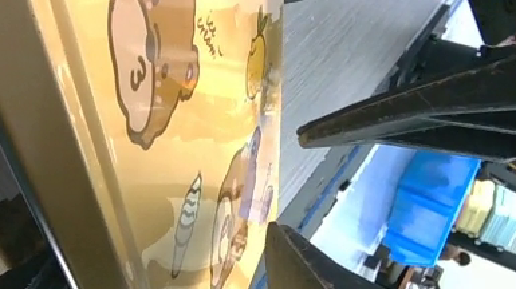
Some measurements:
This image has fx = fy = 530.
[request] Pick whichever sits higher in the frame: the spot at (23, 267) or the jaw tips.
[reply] the jaw tips
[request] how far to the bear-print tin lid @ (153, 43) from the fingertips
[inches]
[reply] approx 2.8 in
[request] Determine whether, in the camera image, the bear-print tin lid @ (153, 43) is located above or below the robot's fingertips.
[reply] above
